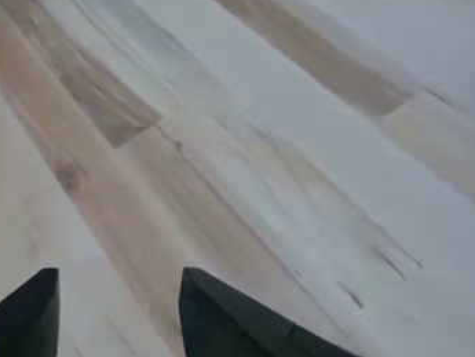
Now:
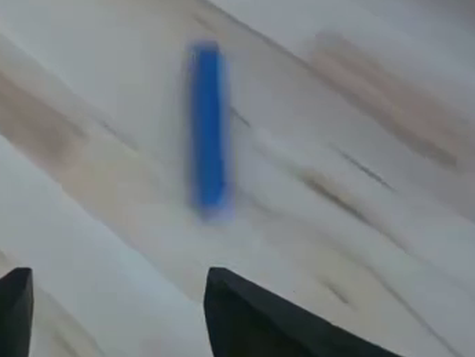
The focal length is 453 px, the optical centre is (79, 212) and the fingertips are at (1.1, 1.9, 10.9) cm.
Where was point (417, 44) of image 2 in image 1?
out of view
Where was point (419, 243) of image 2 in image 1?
out of view
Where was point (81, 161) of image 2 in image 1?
[410, 119]
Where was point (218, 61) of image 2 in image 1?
out of view
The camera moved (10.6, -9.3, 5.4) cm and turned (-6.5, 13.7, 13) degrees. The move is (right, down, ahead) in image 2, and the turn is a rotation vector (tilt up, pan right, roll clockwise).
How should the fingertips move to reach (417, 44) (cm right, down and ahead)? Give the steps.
In image 1: out of view, so can't triangulate
Depth ~ 22.6 cm
Right of the camera ~ 17.1 cm
Down from the camera ~ -8.5 cm
Offset = (right, down, depth) - fingertips = (17.1, -8.5, 22.6) - (1.1, 1.9, 10.9) = (16.0, -10.4, 11.7) cm
Between the fingers? no
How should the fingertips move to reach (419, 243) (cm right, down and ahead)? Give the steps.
In image 1: out of view, so can't triangulate
Depth ~ 19.9 cm
Right of the camera ~ 15.1 cm
Down from the camera ~ 1.4 cm
Offset = (right, down, depth) - fingertips = (15.1, 1.4, 19.9) - (1.1, 1.9, 10.9) = (14.0, -0.5, 9.0) cm
Between the fingers? no
